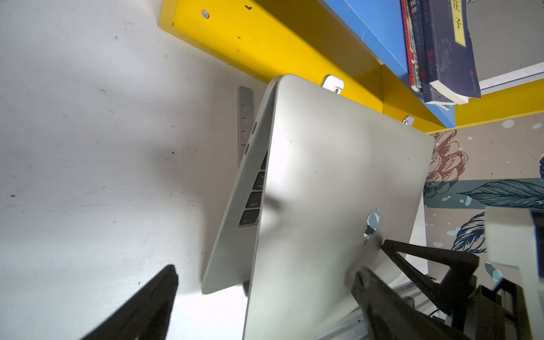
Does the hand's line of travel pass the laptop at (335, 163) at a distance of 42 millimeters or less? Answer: no
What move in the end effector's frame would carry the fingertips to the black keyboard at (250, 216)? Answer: left by 16 millimeters, down by 27 millimeters and forward by 71 millimeters
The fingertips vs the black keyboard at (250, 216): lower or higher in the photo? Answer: lower
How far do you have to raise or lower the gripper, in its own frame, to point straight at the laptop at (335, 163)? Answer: up by 25 millimeters
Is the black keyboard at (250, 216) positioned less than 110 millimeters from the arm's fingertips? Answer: yes
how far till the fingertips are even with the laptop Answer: 67 millimeters
